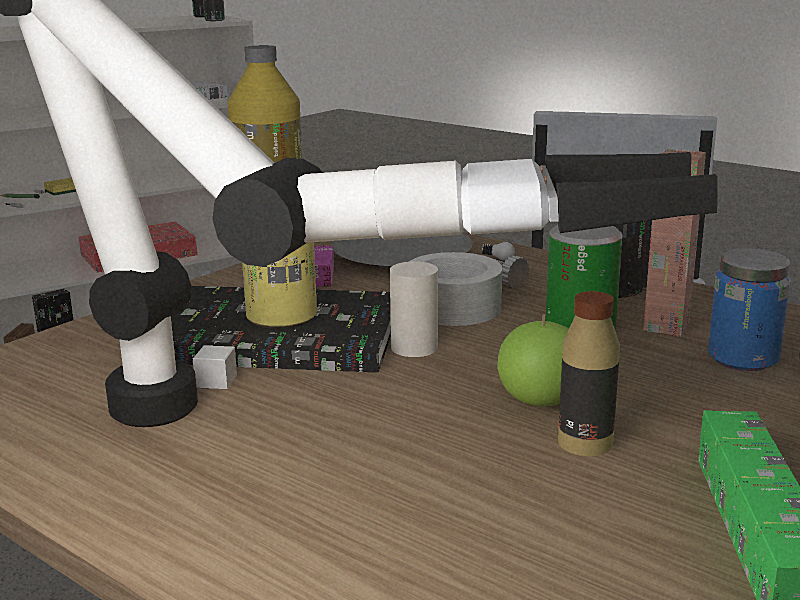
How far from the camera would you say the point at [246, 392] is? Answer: 93 cm.
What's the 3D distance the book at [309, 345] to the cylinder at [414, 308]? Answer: 11 cm.
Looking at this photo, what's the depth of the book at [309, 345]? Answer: 97 cm.
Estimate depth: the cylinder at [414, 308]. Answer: 98 cm.
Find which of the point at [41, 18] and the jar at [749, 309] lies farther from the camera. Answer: The jar at [749, 309].
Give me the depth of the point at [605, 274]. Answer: 100 cm.
